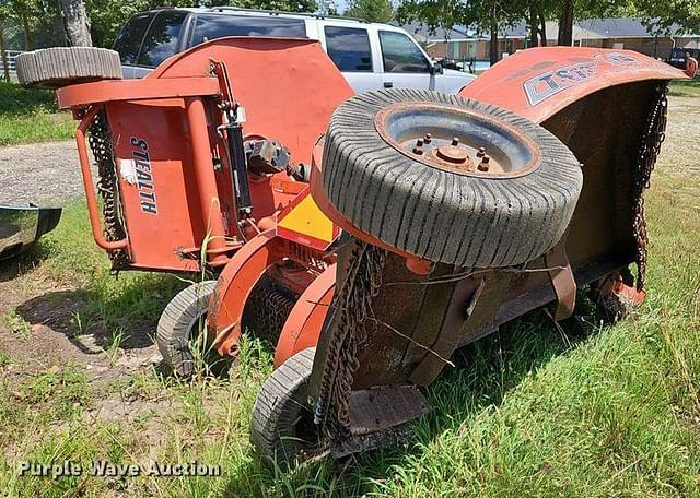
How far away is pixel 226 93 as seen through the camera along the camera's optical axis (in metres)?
2.95

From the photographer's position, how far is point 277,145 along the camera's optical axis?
3.14 meters

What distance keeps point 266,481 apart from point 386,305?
809mm

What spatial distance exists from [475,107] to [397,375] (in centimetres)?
106

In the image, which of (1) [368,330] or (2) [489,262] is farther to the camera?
(1) [368,330]

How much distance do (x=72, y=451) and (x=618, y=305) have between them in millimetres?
2810

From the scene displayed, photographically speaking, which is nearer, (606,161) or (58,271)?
(606,161)

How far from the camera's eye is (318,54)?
3.45m

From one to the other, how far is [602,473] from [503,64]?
1605mm

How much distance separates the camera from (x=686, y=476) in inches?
90.4

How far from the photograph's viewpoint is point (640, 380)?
2.79m

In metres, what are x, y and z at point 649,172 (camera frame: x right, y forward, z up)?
(1.48, 2.96, 0.38)

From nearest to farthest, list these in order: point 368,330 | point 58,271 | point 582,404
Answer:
point 368,330 → point 582,404 → point 58,271

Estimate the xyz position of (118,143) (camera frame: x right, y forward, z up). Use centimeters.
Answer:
(-112, 289, 51)

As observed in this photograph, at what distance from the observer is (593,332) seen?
3.24 m

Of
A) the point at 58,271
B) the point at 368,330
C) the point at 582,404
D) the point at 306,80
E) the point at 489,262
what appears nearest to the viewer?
the point at 489,262

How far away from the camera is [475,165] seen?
160 cm

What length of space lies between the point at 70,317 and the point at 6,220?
3.97 ft

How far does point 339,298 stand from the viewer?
6.06 ft

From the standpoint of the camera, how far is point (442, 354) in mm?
2260

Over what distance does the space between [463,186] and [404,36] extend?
8324 millimetres

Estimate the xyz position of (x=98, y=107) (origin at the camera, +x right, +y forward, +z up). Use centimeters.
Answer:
(-119, 281, 67)

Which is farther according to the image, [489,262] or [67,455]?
[67,455]
